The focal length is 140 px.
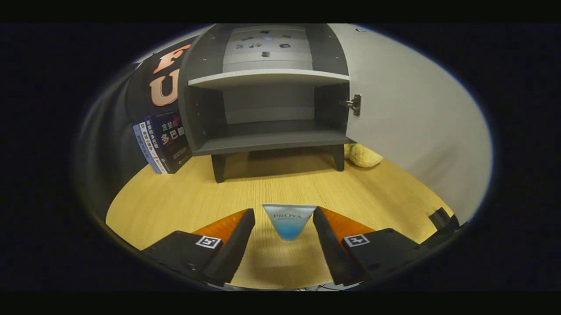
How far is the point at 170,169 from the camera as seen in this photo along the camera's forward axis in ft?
1.365

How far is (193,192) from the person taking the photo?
0.335 meters

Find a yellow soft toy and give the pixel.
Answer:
(363,156)

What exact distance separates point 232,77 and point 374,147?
0.373m

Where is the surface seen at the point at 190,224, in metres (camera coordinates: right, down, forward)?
(-0.202, 0.153, 0.238)

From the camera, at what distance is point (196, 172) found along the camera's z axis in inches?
17.01

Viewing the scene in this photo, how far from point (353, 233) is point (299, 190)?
25.5 cm

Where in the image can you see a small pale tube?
[289,224]

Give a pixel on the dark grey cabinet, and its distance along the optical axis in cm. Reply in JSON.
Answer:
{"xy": [267, 140], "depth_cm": 36.3}

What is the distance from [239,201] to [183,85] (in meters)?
0.342

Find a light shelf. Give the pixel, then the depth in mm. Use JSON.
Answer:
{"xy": [268, 78], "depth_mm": 321}

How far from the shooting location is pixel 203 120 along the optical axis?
1.148ft

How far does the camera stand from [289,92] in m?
0.553

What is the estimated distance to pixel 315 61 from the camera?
0.425 metres

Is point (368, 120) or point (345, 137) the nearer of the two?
point (368, 120)

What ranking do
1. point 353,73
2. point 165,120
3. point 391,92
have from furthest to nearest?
point 165,120, point 353,73, point 391,92

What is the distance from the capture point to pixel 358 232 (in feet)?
0.288

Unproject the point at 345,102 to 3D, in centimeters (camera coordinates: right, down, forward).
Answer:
(17.7, -20.3, 35.3)

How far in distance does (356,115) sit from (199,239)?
38.3 cm

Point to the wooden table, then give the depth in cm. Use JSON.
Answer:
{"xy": [271, 188], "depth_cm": 35.5}

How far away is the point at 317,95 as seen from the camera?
0.538 metres

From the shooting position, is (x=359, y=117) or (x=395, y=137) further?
(x=359, y=117)
